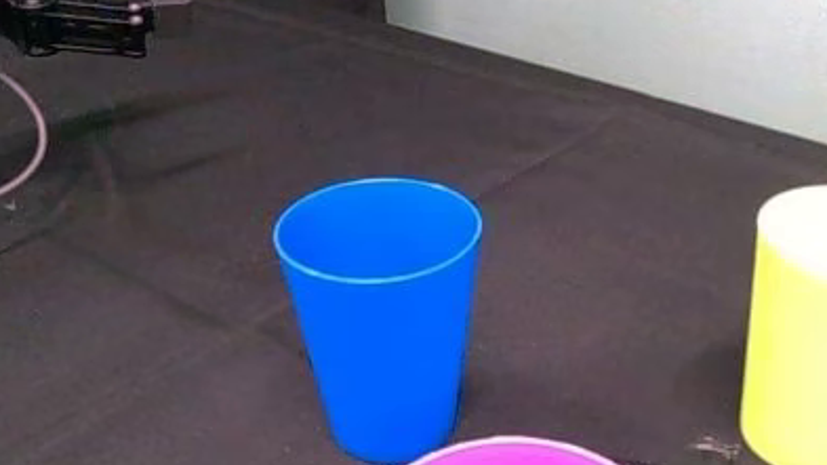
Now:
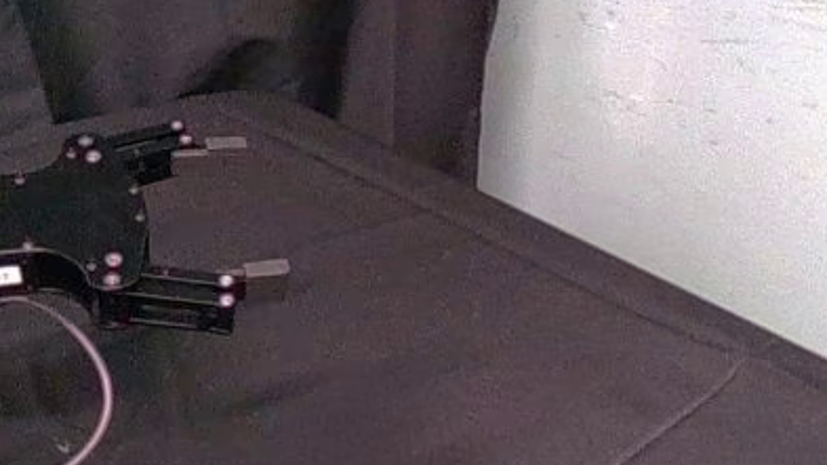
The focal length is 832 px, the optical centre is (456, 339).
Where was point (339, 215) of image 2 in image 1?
[251, 46]
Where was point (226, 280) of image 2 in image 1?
[134, 6]
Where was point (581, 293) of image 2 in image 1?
[473, 80]
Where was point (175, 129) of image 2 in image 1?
out of view
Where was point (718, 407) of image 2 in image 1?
[590, 141]
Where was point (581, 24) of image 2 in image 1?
out of view
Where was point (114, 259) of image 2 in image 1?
out of view
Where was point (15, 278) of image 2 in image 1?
out of view
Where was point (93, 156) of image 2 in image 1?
out of view
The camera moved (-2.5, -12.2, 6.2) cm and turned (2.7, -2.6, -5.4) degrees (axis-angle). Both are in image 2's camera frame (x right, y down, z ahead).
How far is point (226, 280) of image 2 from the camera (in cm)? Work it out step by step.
In image 1: (134, 6)
Lens distortion: small
Without the rotation = (134, 6) rotated by (-2.7, 2.6, 5.4) degrees = (212, 29)
Parallax in y = 29 - 280 = -251 px
Pixels from centre = 29 - 339 = -310 px
Depth = (focal length · move down - pixels from centre · move ahead) / parallax = (832 · (-12.2) - (-310) · 6.2) / (-251) = (-10150.4 - (-1922)) / (-251) = -8228.4 / (-251) = 32.8 cm
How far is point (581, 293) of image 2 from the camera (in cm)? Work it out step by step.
In image 1: (473, 80)
Lens distortion: small
Without the rotation = (473, 80) rotated by (-2.7, 2.6, 5.4) degrees = (533, 126)
Parallax in y = 126 - 293 = -167 px
Pixels from centre = 126 - 339 = -213 px
Depth = (focal length · move down - pixels from centre · move ahead) / parallax = (832 · (-12.2) - (-213) · 6.2) / (-167) = (-10150.4 - (-1320.6)) / (-167) = -8829.8 / (-167) = 52.9 cm
